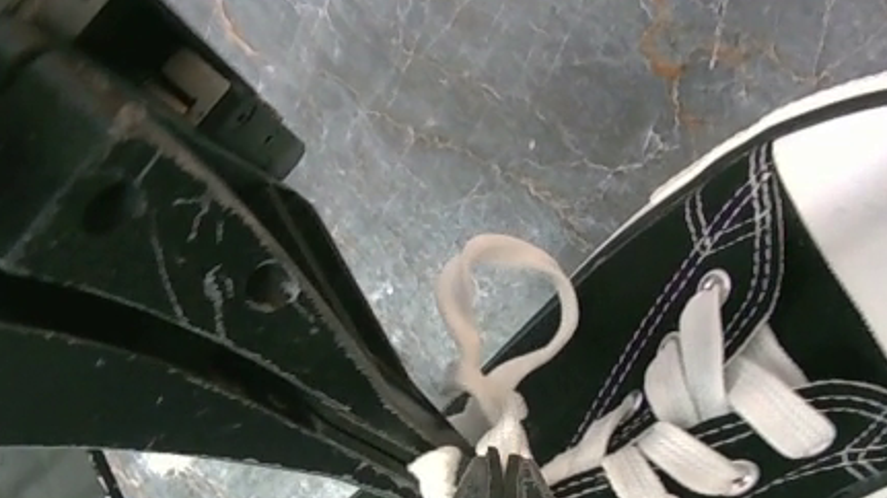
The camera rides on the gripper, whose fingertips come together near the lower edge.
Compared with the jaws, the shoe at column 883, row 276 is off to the right.
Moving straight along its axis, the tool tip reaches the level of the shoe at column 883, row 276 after 0.031 meters.
